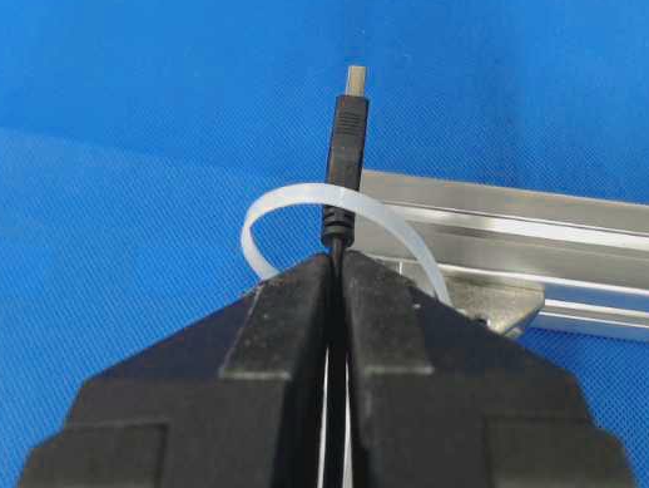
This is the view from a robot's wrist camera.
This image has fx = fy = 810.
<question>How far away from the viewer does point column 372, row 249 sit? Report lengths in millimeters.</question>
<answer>206 millimeters</answer>
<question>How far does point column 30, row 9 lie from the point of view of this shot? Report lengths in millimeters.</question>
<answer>288 millimeters</answer>
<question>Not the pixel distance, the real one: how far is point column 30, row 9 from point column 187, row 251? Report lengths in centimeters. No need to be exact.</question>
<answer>12 centimeters</answer>
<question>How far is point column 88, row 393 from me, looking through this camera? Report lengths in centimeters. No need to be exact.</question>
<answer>8 centimeters</answer>
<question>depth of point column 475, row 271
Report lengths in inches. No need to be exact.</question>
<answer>8 inches</answer>
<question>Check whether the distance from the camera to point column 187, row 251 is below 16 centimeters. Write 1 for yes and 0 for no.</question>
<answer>0</answer>
